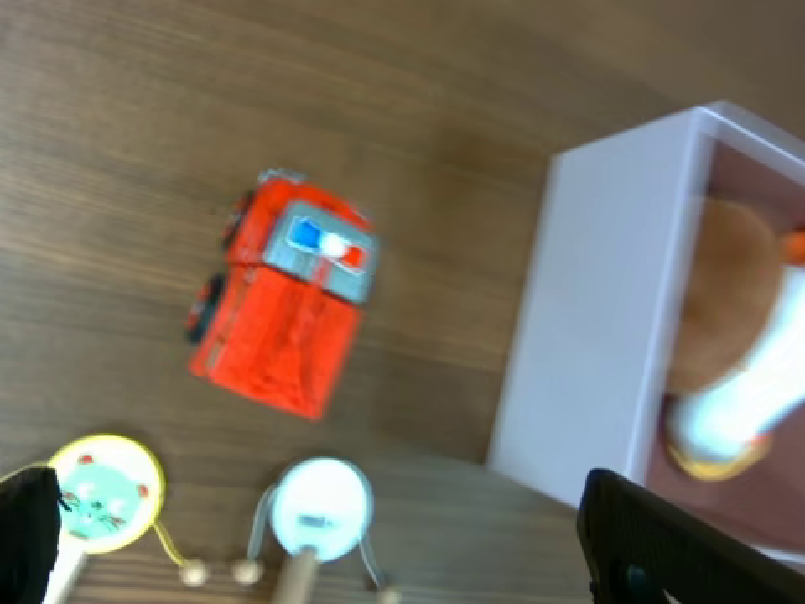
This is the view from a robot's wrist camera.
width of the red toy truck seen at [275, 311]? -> 5.8 cm
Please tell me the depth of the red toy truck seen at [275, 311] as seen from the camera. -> 20.1 cm
